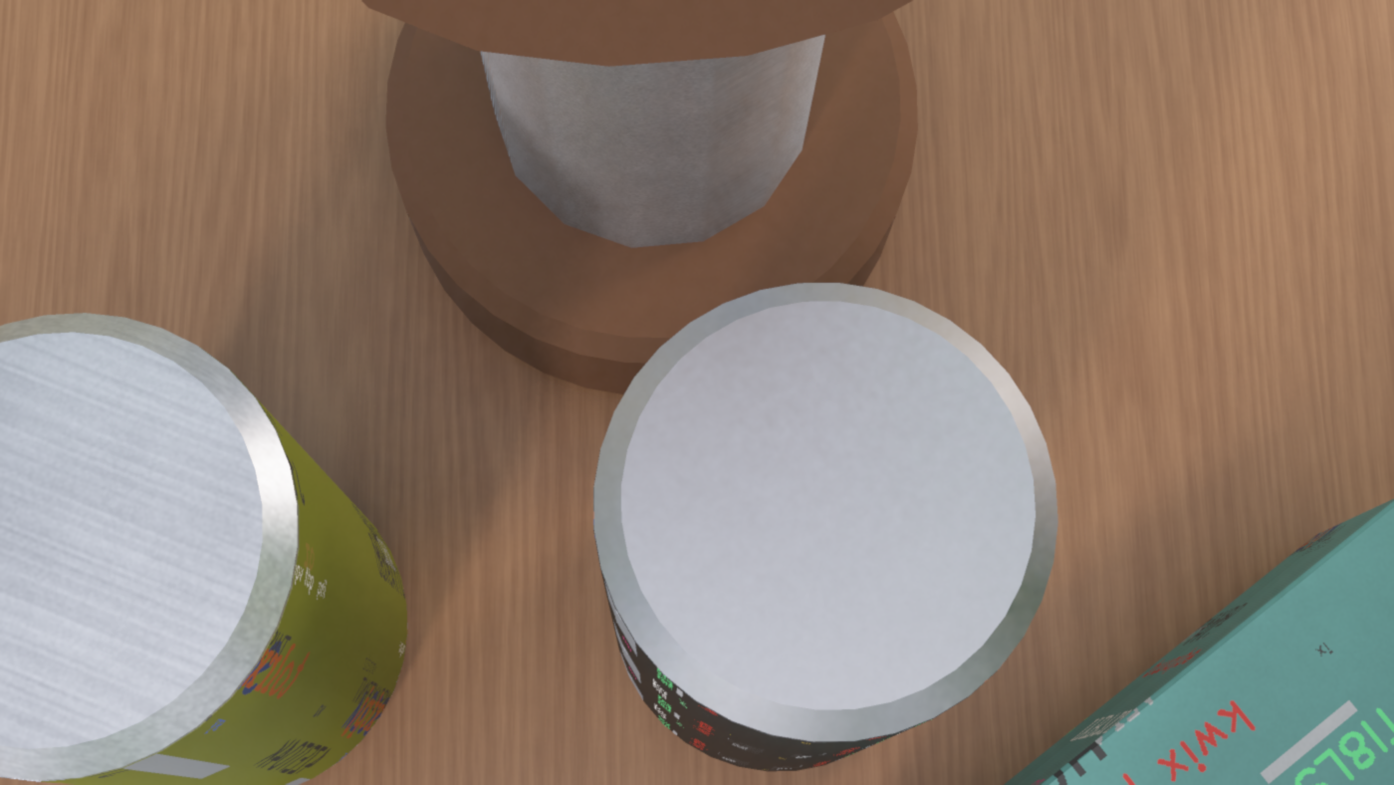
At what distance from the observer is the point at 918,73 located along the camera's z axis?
40.1 centimetres

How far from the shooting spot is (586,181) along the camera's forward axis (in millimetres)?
326

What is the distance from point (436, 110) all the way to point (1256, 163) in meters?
0.18

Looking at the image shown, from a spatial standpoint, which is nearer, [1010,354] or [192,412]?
[192,412]

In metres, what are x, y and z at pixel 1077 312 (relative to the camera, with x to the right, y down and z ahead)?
(0.081, -0.017, 0.389)

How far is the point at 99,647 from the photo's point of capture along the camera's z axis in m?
0.25

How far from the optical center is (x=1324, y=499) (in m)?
0.38

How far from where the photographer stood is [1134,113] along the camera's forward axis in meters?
0.40

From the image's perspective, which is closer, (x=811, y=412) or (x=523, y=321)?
(x=811, y=412)

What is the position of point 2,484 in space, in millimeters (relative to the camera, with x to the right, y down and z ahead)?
(-96, 13, 252)

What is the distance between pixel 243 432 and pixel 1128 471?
19.9 cm

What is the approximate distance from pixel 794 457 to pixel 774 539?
0.47 inches

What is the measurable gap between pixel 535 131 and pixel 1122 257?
0.467ft

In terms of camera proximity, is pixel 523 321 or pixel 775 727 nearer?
pixel 775 727

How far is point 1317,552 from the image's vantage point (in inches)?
13.58

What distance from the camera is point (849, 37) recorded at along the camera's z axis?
0.36 metres

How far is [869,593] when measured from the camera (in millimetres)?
251
